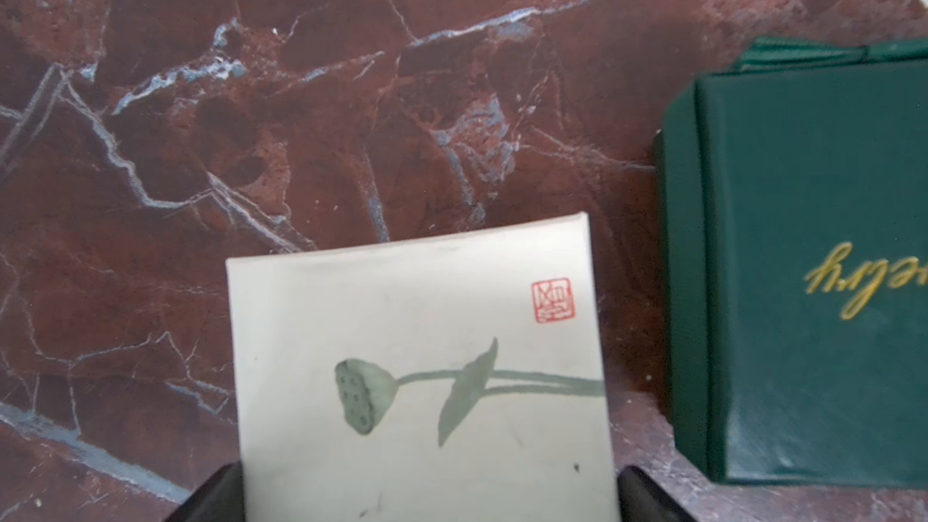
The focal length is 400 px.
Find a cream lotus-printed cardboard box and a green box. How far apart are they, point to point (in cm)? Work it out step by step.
Cream lotus-printed cardboard box: at (433, 496), depth ≈ 8.9 cm
Green box: at (837, 157), depth ≈ 8.4 cm
Offset across the image ≈ 11.0 cm
Depth offset = 8.9 - 8.4 = 0.5 cm
Total distance = √(offset across the image² + depth offset²) = √(11.0² + 0.5²) = 11.0 cm
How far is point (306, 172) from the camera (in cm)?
14.0
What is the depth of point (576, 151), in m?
0.13
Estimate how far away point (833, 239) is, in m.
0.08
